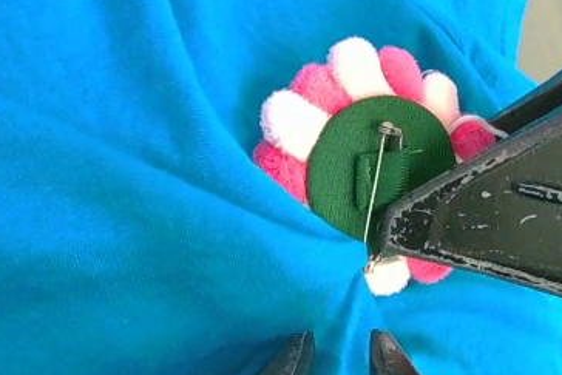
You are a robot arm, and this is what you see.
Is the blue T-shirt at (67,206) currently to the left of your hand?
yes

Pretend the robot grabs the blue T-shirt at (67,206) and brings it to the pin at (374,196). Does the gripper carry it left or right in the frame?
right

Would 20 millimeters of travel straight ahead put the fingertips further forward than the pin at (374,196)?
no

